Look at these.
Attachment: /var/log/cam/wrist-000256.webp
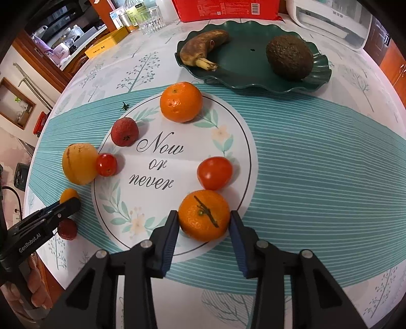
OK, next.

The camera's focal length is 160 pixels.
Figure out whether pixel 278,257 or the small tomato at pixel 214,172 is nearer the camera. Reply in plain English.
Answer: For the small tomato at pixel 214,172 versus pixel 278,257, closer to the camera is pixel 278,257.
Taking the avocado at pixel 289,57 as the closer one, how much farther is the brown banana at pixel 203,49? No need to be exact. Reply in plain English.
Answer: The additional distance from the camera to the brown banana at pixel 203,49, beyond the avocado at pixel 289,57, is 3 centimetres.
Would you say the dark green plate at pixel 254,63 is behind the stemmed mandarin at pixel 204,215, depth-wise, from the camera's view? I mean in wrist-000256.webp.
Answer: Yes
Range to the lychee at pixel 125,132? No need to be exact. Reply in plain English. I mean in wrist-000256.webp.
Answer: In camera coordinates, the lychee at pixel 125,132 has a depth of 15 centimetres.
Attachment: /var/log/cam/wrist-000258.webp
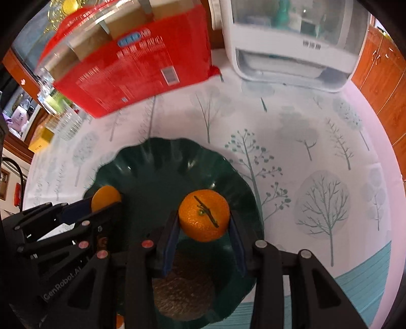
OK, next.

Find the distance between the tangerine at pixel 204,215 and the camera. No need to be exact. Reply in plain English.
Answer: From the lens, the tangerine at pixel 204,215 is about 10 centimetres away.
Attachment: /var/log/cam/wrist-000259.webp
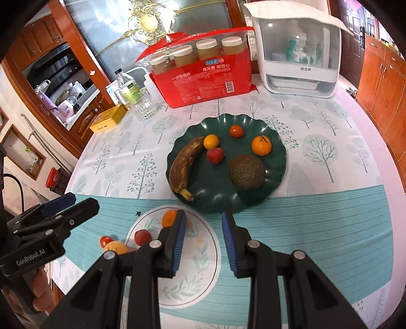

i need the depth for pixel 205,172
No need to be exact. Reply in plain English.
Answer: Seen from the camera, pixel 205,172 lies at a depth of 31 centimetres.
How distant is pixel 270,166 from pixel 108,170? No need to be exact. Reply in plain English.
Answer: The distance of pixel 108,170 from pixel 270,166 is about 44 centimetres.
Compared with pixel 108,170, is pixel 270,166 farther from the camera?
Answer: No
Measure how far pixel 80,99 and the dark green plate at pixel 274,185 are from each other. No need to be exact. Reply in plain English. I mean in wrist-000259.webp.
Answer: Between pixel 80,99 and the dark green plate at pixel 274,185, the distance is 182 centimetres.
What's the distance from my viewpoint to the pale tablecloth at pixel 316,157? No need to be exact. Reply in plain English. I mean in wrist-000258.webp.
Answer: The pale tablecloth at pixel 316,157 appears at a camera distance of 17 centimetres.
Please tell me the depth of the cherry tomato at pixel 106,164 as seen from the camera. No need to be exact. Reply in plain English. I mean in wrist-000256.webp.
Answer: The cherry tomato at pixel 106,164 appears at a camera distance of 15 centimetres.
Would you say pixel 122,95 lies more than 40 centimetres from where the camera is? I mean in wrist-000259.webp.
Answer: Yes
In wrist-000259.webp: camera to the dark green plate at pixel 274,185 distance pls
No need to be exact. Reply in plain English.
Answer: Along the camera's viewing axis, the dark green plate at pixel 274,185 is 23 centimetres out.
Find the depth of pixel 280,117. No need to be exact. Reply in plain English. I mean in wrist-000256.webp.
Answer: Relative to the camera, pixel 280,117 sits at a depth of 14 centimetres.
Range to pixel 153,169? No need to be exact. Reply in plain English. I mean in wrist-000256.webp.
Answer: The camera sees pixel 153,169 at a depth of 15 centimetres.
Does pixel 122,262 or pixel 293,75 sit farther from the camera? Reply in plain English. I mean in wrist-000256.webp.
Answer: Of pixel 122,262 and pixel 293,75, the one sitting further away is pixel 293,75.
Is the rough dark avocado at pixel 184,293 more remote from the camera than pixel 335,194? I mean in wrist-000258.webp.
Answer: No
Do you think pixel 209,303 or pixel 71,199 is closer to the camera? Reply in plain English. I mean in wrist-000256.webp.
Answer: Of pixel 209,303 and pixel 71,199, the lower depth value goes to pixel 209,303.
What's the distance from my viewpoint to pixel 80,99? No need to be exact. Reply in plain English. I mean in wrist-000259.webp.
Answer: The camera sees pixel 80,99 at a depth of 109 centimetres.
